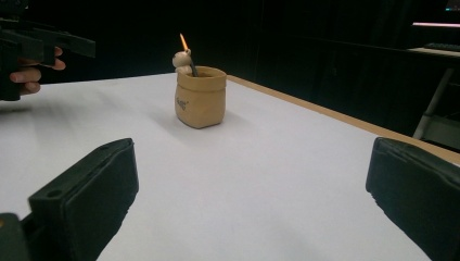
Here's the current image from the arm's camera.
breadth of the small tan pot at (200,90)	0.08 meters
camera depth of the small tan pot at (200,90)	0.33 meters
